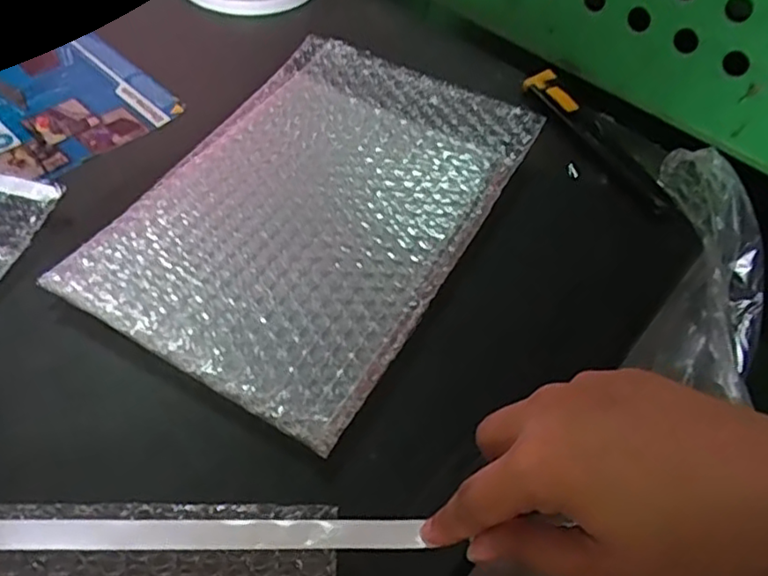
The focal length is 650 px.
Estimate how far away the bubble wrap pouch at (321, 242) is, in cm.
42.0
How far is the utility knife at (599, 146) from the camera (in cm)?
49.6
